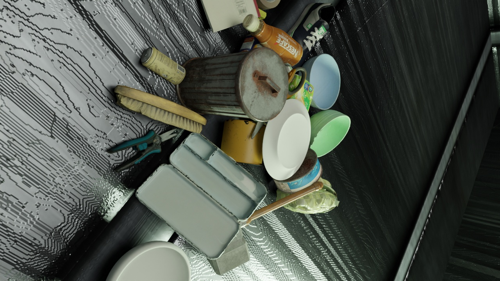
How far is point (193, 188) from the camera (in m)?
0.695
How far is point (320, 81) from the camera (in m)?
0.961
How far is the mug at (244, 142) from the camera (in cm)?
80.9
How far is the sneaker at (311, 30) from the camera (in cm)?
95.7
